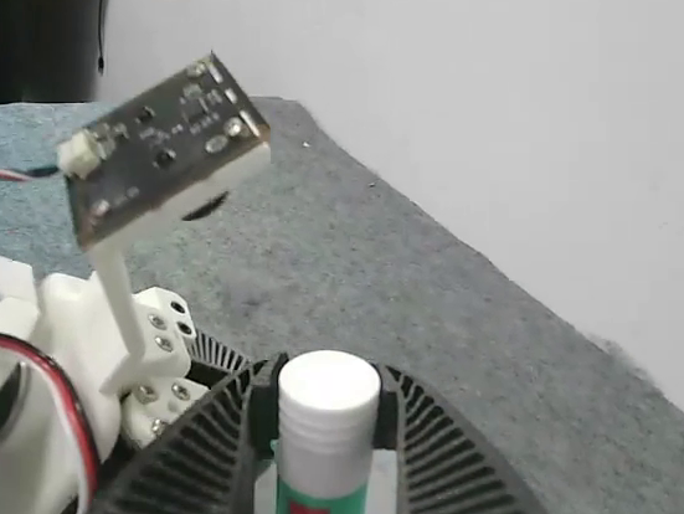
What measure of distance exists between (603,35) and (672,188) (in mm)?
141

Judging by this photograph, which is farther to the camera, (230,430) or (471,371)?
(471,371)

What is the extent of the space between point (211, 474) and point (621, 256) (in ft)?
1.58

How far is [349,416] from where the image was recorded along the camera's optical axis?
0.11m

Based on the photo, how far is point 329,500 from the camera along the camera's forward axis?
0.12 meters

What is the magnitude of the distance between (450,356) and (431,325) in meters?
0.04

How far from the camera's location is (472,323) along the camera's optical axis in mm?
494

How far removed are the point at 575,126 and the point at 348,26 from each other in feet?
1.00

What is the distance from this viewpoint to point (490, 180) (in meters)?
0.57

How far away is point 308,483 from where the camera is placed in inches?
4.61

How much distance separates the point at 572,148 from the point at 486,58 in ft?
0.41

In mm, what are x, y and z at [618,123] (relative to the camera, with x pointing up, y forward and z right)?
(114, 475, 237)

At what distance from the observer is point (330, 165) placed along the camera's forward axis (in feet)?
2.13

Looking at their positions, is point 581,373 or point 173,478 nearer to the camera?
point 173,478

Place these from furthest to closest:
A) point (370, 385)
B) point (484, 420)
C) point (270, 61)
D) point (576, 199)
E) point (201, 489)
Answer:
1. point (270, 61)
2. point (576, 199)
3. point (484, 420)
4. point (370, 385)
5. point (201, 489)

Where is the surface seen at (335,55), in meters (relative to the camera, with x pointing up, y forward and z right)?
(0.249, 0.694, -0.007)

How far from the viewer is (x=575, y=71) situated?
493mm

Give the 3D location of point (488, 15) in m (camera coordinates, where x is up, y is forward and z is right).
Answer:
(0.233, 0.540, 0.142)

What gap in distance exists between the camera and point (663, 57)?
1.450 ft

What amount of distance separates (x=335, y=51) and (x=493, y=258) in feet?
1.06

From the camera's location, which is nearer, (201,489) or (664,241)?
(201,489)

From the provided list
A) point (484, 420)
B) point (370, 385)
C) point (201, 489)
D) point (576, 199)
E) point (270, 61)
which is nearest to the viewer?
point (201, 489)

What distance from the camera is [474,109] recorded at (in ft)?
1.87
